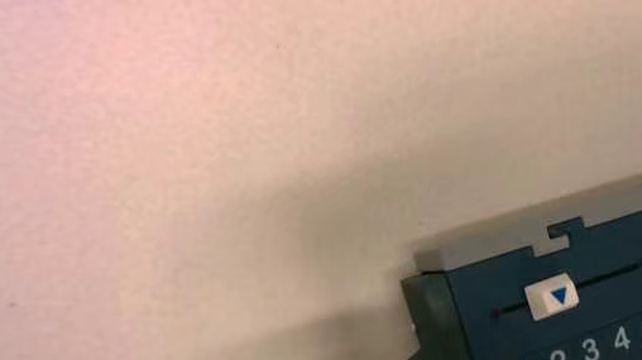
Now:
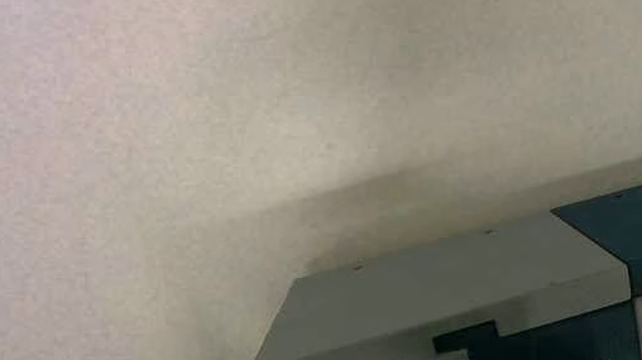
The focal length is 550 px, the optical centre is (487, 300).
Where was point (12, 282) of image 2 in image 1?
[206, 266]
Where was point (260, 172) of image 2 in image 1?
[387, 186]
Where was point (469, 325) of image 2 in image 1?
[567, 218]
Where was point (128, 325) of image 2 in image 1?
[284, 300]
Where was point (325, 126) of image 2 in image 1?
[430, 155]
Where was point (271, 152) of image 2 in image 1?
[394, 172]
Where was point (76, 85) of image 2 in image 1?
[273, 130]
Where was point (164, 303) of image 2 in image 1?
[313, 282]
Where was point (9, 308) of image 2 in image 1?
[200, 287]
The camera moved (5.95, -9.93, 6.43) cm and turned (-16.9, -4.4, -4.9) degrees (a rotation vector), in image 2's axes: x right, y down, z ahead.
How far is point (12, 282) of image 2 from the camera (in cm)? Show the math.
Same point in image 1: (206, 266)
Lens distortion: too large to triangulate
Depth by eye ~ 19.6 cm
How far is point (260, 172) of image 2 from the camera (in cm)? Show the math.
Same point in image 1: (387, 186)
Lens distortion: small
Without the rotation = (387, 186) rotated by (16.9, 4.4, 4.9) degrees = (440, -5)
Disparity in x = 440 - 260 = 180 px
Pixels from centre = 440 - 487 = -47 px
Depth = (focal length * move right - pixels from centre * move ahead) / disparity = (550 * 5.95 - (-47) * 6.43) / 180 = (3272.5 - (-302.21)) / 180 = 3574.71 / 180 = 19.9 cm
